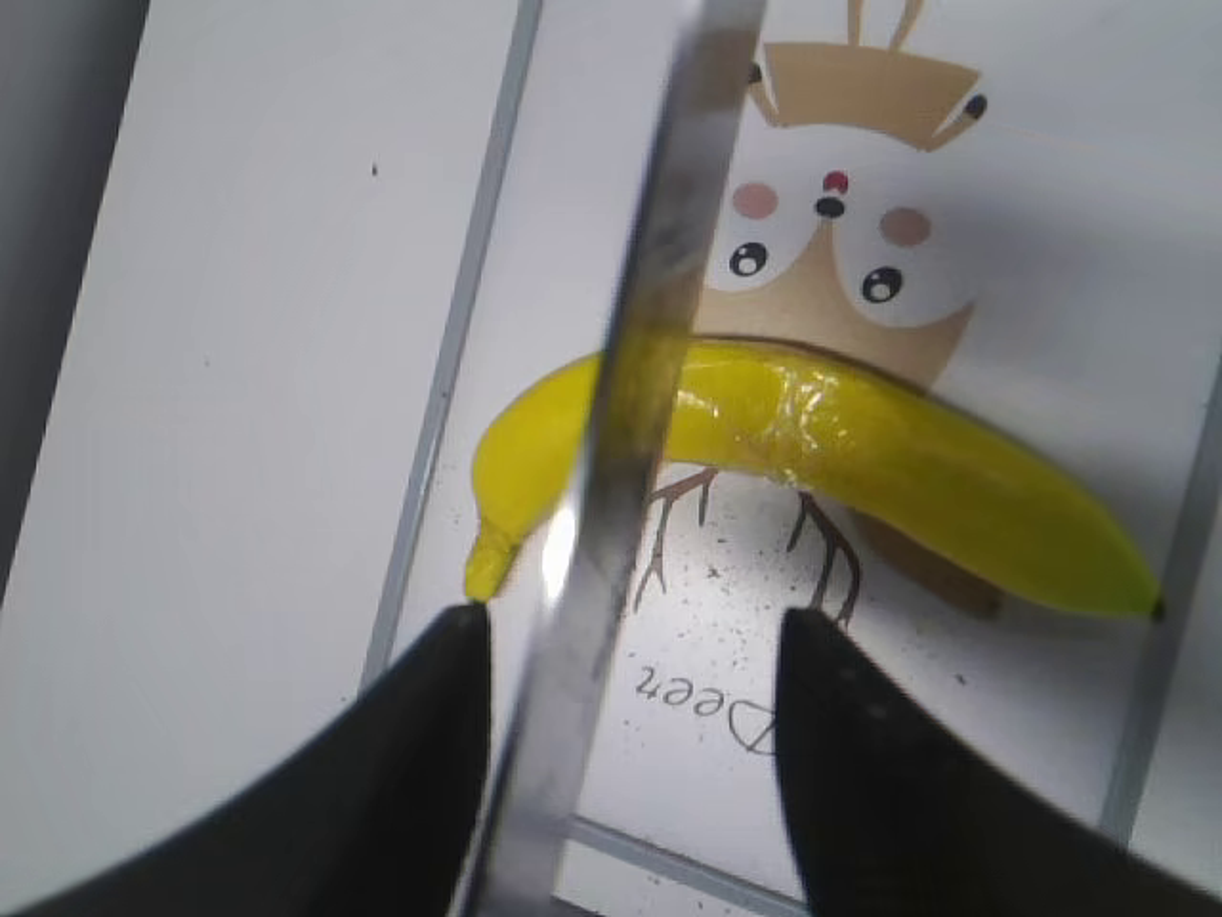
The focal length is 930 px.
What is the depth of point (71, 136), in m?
0.361
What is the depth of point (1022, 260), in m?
0.256
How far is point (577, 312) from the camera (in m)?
0.292
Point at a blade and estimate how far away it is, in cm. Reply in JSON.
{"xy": [592, 543], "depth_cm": 28.8}
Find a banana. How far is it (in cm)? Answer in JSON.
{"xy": [812, 421], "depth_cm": 23.9}
